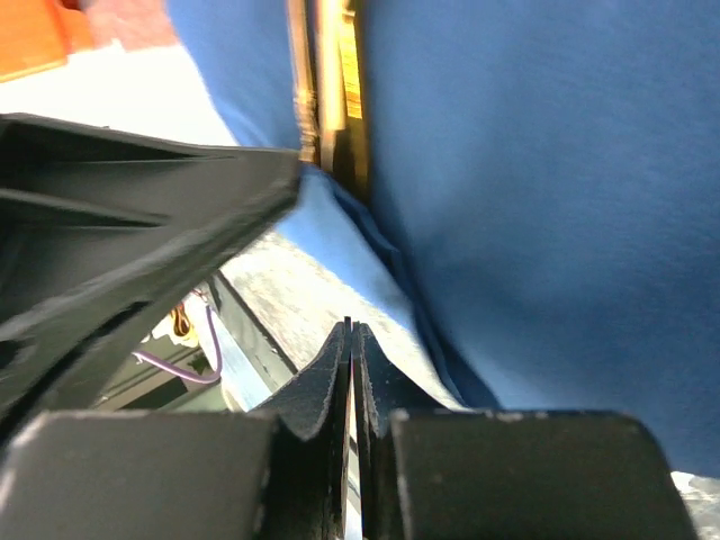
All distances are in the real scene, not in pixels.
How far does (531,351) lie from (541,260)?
2.8 cm

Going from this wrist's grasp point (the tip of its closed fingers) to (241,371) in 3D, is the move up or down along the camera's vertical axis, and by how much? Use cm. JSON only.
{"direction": "down", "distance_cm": 12.3}

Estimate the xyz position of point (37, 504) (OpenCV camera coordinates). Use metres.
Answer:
(-0.022, 0.016, 0.030)

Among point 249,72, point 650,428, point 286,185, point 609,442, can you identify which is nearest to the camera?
point 609,442

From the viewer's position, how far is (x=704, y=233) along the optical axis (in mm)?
66

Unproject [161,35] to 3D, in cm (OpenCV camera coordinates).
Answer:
(-10.8, -13.0, 24.0)

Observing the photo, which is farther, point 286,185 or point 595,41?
point 286,185

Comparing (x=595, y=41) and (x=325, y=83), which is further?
(x=325, y=83)

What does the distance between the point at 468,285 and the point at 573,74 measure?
0.196ft

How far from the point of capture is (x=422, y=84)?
0.10 metres

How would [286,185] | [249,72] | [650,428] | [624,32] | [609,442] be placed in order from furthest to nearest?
1. [249,72]
2. [286,185]
3. [650,428]
4. [624,32]
5. [609,442]

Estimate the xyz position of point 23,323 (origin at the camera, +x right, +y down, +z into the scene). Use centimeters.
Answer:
(-7.5, 1.2, 9.8)

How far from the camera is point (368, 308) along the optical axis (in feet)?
0.59

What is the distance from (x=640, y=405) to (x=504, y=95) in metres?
0.07

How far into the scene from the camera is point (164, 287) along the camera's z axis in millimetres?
115

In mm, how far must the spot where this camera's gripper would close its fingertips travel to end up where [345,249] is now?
29

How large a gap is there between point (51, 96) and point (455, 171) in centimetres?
73.2

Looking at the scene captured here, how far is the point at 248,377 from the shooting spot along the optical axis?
59.3cm

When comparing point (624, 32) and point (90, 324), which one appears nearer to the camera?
point (624, 32)

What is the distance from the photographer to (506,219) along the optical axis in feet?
0.32

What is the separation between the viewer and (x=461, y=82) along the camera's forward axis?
9.0 cm

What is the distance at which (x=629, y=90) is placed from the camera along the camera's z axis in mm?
66

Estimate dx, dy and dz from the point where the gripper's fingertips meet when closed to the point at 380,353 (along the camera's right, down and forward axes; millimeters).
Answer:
(8, 0, -37)

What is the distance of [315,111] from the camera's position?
0.448 feet

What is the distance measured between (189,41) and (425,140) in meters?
0.16

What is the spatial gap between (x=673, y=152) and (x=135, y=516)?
0.08 m

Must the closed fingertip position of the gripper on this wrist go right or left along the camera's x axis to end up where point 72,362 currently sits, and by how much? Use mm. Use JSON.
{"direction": "left", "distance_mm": 72}
